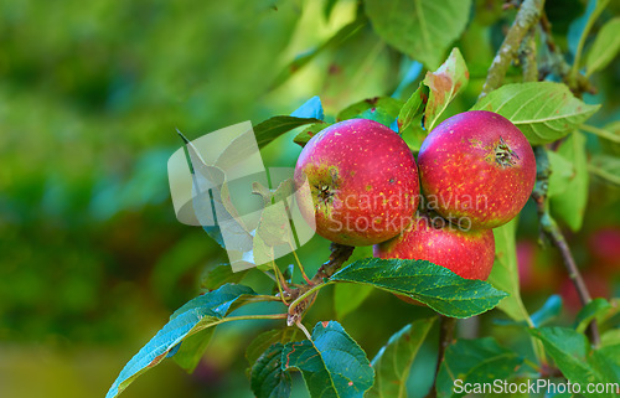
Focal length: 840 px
Query: how far the ripe red apple at x=358, y=182 from the green leaf at x=424, y=284
Measure in mm. No need to be exact.
Result: 66 mm.
Query: depth of the apple cluster
Measure in mm. No need to be exact.
Result: 482 mm.
Query: Distance of the green leaf at x=424, y=284 from the lens (mm)? No need to be exact.
Result: 427 mm.
Query: I want to know how far the ripe red apple at x=358, y=182 is from the camera. Measure in mm. No need to be exact.
Result: 451 mm.
Query: What's the straight distance from the apple cluster at x=419, y=190 over to the spot at pixel x=337, y=166 (mm)? No need to be exact.
Result: 58 mm.
Query: Range to the spot at pixel x=451, y=252 (mm)? No need to be exact.
Result: 478 mm.
Query: Give me the range from the camera to the spot at pixel x=337, y=166. Measure in mm. No need to be exact.
Result: 452 mm.
